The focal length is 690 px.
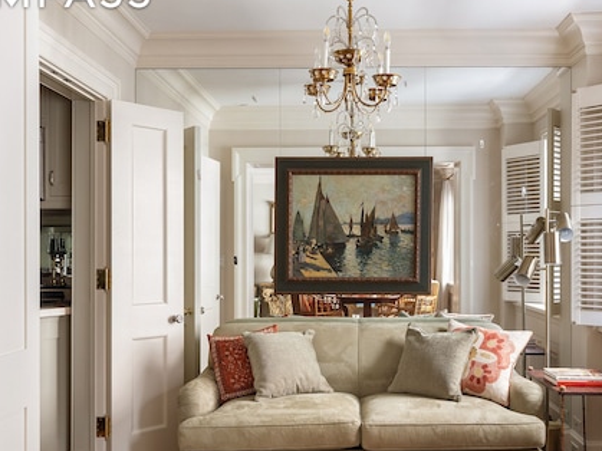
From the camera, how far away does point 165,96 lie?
180 inches

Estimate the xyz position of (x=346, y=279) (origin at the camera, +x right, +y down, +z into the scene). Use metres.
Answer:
(0.29, 0.34, 4.31)

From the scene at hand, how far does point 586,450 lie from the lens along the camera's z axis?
3978 millimetres

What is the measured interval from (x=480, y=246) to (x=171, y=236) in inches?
75.3

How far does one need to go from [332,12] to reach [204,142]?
1.17m

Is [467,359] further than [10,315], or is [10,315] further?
[467,359]

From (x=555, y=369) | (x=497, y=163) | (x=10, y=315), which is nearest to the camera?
(x=10, y=315)

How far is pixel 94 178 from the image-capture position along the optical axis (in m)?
3.99

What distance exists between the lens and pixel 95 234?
397cm

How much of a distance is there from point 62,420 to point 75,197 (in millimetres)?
1289

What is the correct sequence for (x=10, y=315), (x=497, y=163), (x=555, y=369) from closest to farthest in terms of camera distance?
(x=10, y=315)
(x=555, y=369)
(x=497, y=163)

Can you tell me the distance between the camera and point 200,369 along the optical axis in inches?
173

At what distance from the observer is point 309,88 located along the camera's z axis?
3379mm

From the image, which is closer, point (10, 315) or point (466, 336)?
point (10, 315)

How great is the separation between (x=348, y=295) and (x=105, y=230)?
4.91 ft

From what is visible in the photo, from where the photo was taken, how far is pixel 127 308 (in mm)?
3972

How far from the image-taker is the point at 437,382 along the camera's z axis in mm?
3645

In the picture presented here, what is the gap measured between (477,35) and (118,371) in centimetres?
295

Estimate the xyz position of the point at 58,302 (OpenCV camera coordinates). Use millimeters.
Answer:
(-1446, 463, 4212)

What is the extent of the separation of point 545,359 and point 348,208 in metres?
1.55

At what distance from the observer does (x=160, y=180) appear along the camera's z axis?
13.7 feet

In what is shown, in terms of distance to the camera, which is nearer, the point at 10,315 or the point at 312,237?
the point at 10,315

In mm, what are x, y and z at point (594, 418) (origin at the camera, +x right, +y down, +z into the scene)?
(1769, 1166, 3987)
